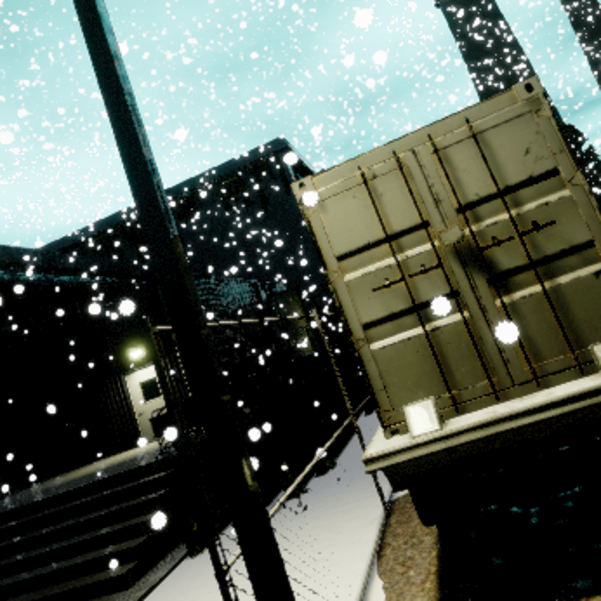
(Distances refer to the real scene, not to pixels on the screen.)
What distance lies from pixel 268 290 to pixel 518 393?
78.4 feet

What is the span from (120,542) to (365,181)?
8.51 metres

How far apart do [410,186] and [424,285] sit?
3.19ft

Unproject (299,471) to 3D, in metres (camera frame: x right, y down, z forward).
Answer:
(-0.04, 3.63, 12.65)

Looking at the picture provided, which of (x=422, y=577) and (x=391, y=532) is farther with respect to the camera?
(x=391, y=532)

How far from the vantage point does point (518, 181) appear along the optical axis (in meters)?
5.13

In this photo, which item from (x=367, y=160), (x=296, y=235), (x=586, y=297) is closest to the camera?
(x=586, y=297)

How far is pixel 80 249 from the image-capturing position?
3887cm

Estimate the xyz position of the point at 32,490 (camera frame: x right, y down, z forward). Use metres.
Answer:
(-7.92, 5.47, 16.88)

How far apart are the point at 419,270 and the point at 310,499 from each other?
285 inches

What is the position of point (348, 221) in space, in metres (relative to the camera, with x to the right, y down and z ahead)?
(0.47, -0.82, 5.54)

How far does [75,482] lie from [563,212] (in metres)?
13.2

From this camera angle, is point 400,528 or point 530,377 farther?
point 400,528

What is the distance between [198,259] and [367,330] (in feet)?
105

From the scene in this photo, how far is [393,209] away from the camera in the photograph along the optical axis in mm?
5425

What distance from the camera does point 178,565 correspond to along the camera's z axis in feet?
32.9

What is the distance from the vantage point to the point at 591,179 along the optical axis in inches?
2925

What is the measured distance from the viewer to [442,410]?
532 cm

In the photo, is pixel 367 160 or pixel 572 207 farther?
pixel 367 160

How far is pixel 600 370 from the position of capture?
192 inches

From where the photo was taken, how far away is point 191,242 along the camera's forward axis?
36.7m

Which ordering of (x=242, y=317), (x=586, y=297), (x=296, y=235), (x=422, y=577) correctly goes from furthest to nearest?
(x=296, y=235) → (x=242, y=317) → (x=422, y=577) → (x=586, y=297)

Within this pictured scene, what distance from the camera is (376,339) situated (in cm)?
551
